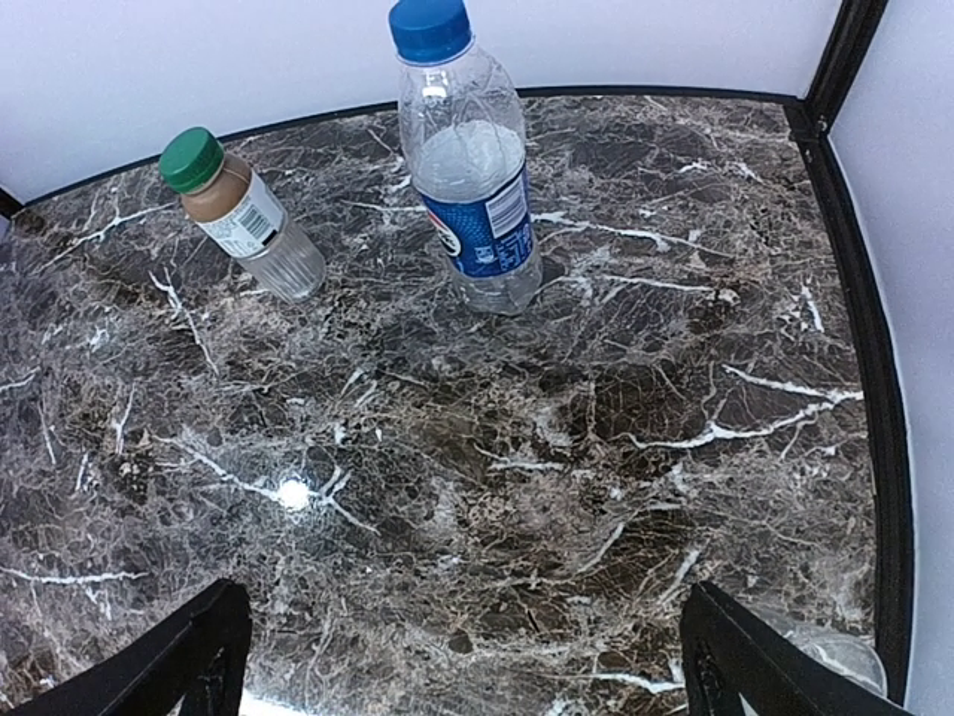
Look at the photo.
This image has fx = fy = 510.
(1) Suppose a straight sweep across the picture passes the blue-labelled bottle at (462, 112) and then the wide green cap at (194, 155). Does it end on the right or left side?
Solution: left
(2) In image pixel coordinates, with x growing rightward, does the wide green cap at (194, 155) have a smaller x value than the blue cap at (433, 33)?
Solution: yes
